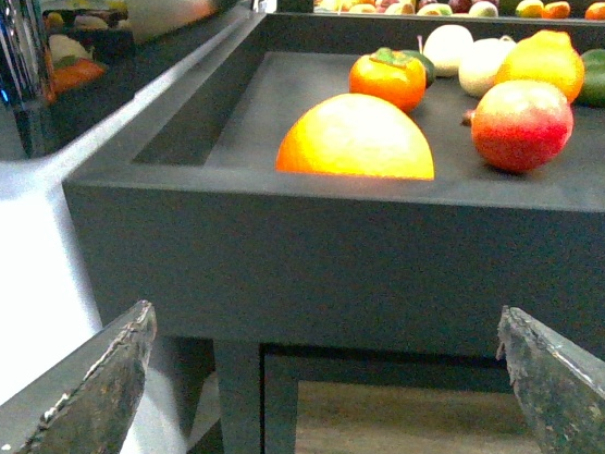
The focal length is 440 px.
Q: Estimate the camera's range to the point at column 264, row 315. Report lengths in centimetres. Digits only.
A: 21.2
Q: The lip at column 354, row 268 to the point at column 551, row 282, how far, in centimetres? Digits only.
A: 8.9
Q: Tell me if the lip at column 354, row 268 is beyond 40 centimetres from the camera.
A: no
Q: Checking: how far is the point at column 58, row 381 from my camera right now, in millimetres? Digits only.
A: 70
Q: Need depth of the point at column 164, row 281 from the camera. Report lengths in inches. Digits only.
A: 8.0
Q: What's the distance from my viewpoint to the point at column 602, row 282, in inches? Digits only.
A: 7.8
